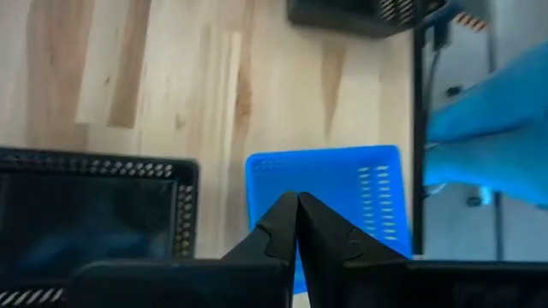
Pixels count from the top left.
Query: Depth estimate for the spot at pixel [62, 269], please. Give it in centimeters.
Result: Approx. 21.9 centimetres
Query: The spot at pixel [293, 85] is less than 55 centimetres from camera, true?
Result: Yep
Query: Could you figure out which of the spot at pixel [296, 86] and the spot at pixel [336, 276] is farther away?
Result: The spot at pixel [296, 86]
